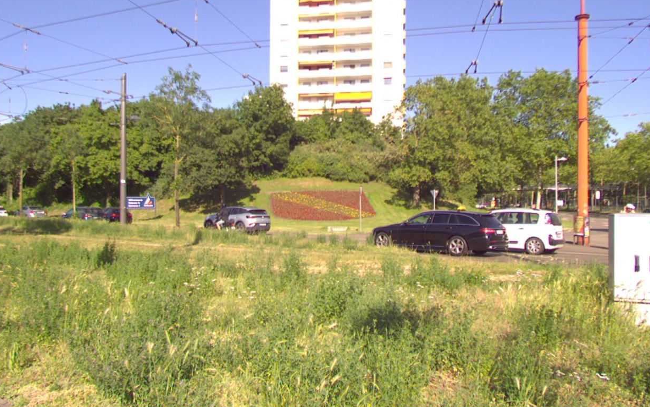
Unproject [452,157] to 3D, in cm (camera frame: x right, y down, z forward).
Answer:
(1085, -386, 4572)

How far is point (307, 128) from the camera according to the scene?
59.8 metres

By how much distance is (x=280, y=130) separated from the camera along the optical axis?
173 ft

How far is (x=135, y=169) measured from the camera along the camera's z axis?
55.3 metres

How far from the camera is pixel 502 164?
7061 cm

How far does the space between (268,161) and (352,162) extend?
8576 mm

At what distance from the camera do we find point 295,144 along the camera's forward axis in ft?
192

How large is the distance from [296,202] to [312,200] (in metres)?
1.48

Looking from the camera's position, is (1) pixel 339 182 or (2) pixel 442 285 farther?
(1) pixel 339 182

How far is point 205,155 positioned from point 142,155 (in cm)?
1320

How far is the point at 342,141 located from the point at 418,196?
12.8 meters

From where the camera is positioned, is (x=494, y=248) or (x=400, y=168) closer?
(x=494, y=248)

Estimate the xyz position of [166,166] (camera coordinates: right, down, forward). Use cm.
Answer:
(-1644, -379, 5393)

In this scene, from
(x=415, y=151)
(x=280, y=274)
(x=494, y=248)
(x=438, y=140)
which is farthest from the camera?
(x=415, y=151)

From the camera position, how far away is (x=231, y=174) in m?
43.4

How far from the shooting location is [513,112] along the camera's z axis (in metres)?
71.9

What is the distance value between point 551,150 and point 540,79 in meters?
9.62

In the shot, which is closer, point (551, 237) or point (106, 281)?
point (106, 281)

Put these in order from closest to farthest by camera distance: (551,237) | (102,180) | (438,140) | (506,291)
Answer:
(506,291) → (551,237) → (438,140) → (102,180)

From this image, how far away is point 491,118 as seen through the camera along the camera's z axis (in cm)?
7391

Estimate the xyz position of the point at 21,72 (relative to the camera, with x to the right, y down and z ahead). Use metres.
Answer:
(-9.30, -3.88, 15.70)

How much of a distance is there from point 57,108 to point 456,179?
45.9m

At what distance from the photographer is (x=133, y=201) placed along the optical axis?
44.7 meters
